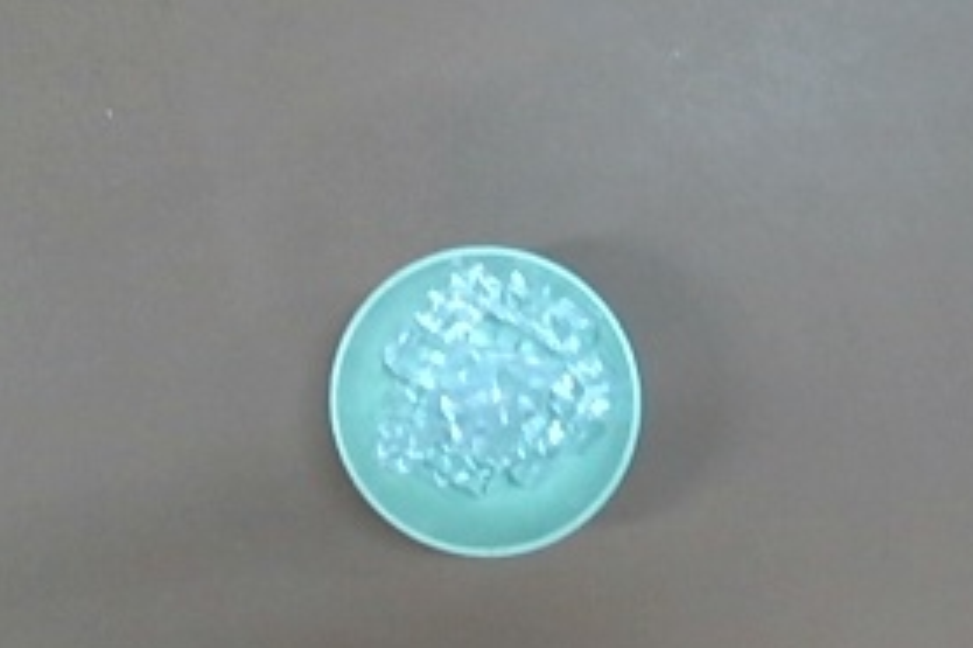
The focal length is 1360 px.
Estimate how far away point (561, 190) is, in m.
0.62
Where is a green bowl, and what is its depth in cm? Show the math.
Pixel: (519, 516)
Endpoints: (484, 246), (484, 555)
Size in pixels = 555 − 246 = 309 px
Actual size ≈ 13.5 cm
Depth = focal length × actual size / size in pixels = 1360 × 13.5 / 309 = 59.4 cm
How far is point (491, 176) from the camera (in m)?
0.62
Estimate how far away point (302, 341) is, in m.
0.63
